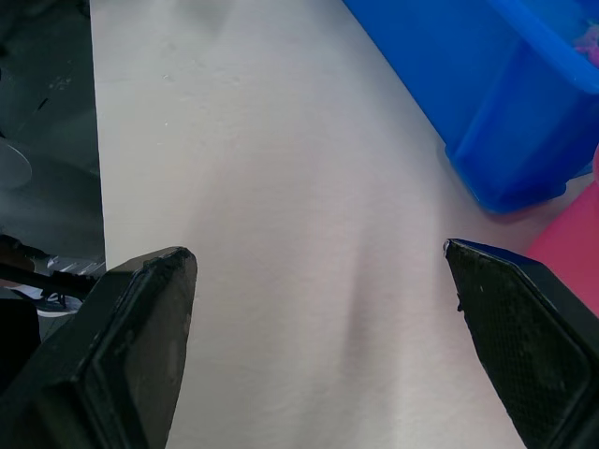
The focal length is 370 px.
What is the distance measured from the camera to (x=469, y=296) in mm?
88

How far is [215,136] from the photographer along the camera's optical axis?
239 millimetres

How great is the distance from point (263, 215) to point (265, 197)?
0.012 m

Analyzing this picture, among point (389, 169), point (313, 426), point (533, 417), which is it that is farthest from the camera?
point (389, 169)

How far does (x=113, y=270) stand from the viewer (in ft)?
0.246

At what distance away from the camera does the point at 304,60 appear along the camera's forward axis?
0.275 m

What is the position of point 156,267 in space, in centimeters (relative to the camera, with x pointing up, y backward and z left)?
(-0.9, -7.4, 2.9)

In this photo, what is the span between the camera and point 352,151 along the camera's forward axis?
0.758 feet

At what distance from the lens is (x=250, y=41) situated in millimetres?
288

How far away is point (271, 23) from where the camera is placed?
299mm

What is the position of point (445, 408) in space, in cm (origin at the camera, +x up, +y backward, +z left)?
(-8.2, -15.9, -6.4)

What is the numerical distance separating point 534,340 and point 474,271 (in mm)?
24

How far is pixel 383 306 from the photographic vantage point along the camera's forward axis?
18.3 cm

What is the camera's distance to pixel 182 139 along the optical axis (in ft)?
0.778

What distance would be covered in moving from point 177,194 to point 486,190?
177mm

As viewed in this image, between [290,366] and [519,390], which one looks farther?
[290,366]

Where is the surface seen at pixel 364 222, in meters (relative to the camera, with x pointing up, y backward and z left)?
(0.000, -0.206, -0.036)

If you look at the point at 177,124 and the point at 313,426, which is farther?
the point at 177,124

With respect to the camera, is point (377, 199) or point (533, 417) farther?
point (377, 199)

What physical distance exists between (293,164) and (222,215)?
55 mm

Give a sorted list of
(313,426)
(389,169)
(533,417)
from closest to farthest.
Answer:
(533,417), (313,426), (389,169)

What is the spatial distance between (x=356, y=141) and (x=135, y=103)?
0.508 ft

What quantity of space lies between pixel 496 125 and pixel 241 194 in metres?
0.141
